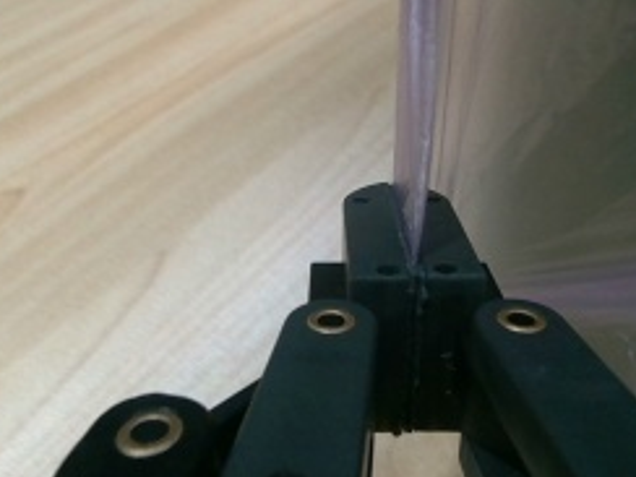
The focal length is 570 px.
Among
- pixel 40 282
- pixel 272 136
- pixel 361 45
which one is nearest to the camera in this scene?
pixel 40 282

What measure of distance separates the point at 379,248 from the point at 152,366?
105mm

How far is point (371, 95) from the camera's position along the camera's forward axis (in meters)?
0.235

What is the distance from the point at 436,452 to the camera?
152 millimetres

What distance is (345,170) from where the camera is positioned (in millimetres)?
212

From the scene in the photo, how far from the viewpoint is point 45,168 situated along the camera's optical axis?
21.9 cm

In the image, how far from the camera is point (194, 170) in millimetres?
215

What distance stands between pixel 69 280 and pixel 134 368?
4.2 cm

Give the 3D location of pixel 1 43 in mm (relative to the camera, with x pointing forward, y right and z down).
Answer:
(265, -146, -90)

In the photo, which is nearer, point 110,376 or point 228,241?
point 110,376

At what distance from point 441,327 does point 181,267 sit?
0.124 metres

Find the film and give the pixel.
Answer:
(418, 71)

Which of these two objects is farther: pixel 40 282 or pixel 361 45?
pixel 361 45

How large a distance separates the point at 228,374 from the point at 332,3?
19.0 centimetres

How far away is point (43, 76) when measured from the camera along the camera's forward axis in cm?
25.0

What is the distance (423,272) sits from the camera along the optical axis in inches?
3.39

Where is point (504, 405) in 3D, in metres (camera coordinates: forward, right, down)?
(0.067, 0.022, 0.020)

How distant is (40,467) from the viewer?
0.157 meters
